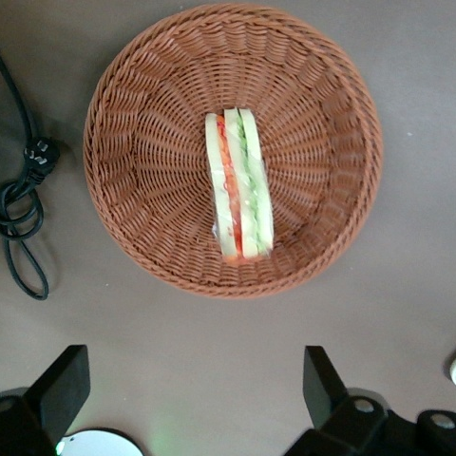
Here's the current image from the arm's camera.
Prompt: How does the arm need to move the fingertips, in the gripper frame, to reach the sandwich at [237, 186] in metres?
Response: 0.023m to the right, then 0.065m up, then 0.184m forward

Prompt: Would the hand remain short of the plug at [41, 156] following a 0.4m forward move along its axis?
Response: no

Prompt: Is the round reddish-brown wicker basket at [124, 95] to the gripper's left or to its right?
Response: left

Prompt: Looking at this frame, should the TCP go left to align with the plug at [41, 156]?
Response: yes

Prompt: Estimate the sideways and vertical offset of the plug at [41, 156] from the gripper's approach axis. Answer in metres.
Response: 0.186m to the left, then 0.095m up

